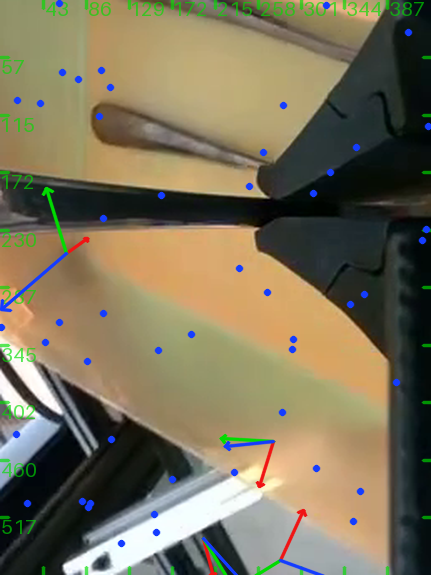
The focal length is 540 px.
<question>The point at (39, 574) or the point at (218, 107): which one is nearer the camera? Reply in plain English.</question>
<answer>That's the point at (218, 107).</answer>
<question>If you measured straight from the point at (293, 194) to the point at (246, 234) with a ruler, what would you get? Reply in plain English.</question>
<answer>About 160 millimetres.</answer>
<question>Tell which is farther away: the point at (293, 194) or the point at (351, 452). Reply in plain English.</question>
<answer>The point at (351, 452) sits farther back.</answer>
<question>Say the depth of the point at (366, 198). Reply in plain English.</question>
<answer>90 millimetres, roughly.</answer>
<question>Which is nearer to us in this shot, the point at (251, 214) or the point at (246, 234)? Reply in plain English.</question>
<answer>It's the point at (251, 214).</answer>
